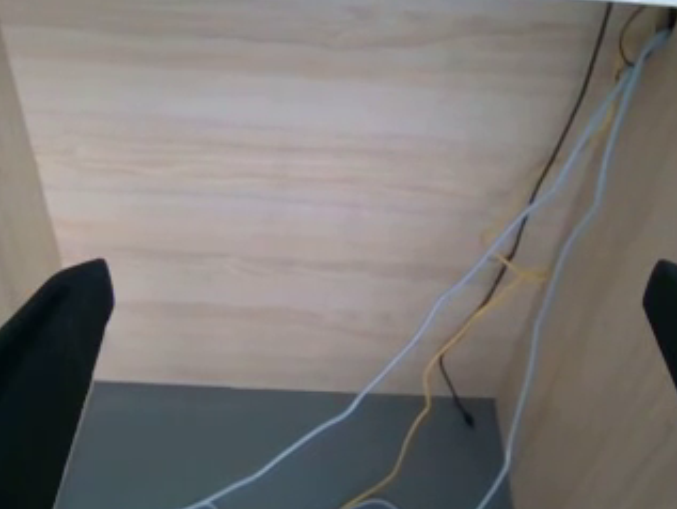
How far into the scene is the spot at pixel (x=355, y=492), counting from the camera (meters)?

1.118

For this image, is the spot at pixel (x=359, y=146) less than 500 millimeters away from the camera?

no

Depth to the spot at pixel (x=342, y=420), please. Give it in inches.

47.3

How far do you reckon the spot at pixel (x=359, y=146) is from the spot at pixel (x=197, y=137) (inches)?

8.1

